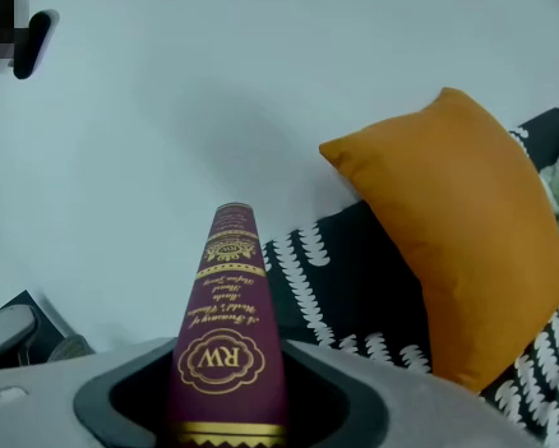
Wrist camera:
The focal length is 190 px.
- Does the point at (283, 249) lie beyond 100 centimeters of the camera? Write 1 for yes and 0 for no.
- 0
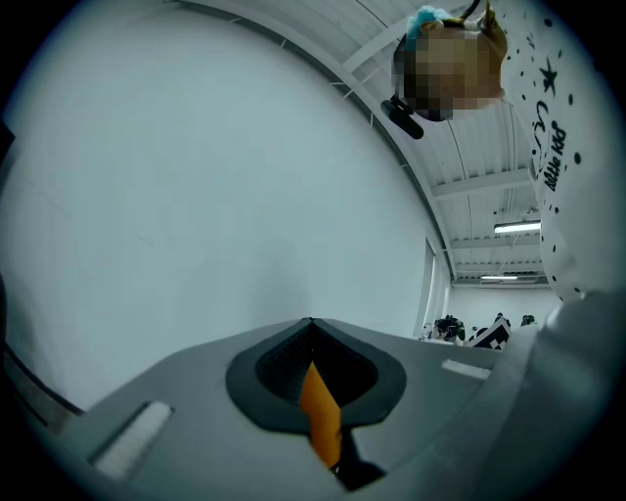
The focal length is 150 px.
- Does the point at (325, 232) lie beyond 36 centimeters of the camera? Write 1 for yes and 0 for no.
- 1
